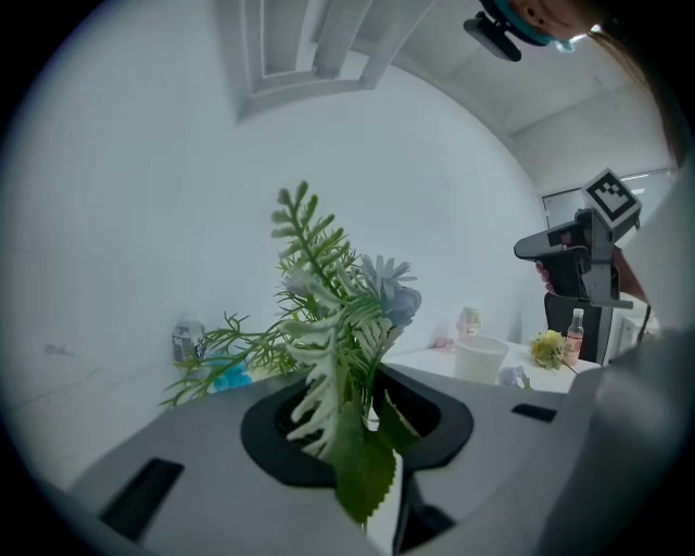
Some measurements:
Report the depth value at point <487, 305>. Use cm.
74.3 centimeters
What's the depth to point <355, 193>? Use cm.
50.7 centimeters
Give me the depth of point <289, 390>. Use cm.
6.7 centimeters
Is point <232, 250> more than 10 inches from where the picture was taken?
Yes
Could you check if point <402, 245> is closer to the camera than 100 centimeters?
Yes
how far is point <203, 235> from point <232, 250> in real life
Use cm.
10.5 centimeters
